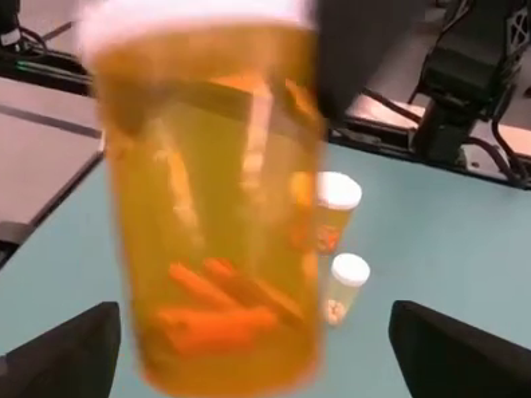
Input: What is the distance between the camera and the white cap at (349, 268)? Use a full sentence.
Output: By my estimate, the white cap at (349, 268) is 32 centimeters from the camera.
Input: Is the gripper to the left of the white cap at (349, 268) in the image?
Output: yes
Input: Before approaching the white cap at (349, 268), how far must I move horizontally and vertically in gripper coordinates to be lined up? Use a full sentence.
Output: To center the white cap at (349, 268) on the tool axis, the gripper moves 9 centimeters to the right and 7 centimeters down.
